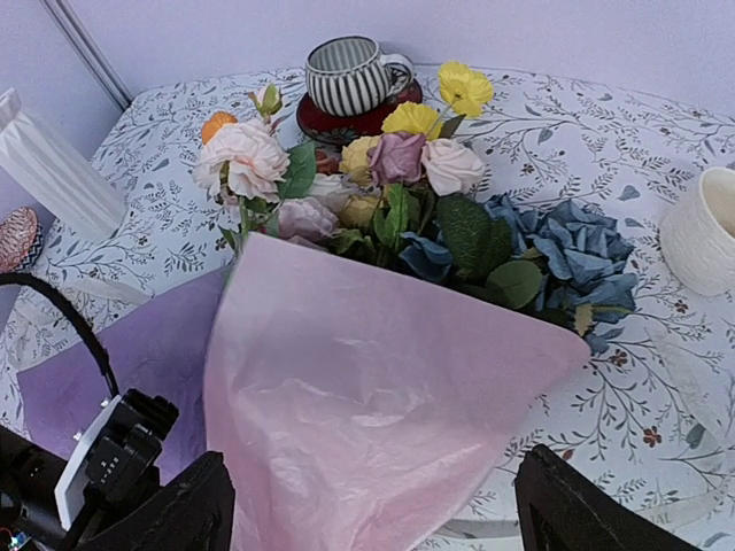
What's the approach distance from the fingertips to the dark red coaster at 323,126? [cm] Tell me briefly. 42 cm from the fingertips.
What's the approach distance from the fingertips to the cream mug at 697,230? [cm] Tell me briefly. 18 cm from the fingertips.
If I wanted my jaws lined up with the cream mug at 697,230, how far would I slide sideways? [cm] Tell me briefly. 28 cm right, roughly.
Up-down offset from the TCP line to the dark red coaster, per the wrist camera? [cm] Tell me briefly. 6 cm up.
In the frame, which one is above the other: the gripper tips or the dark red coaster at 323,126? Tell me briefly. The dark red coaster at 323,126 appears above the gripper tips in the frame.
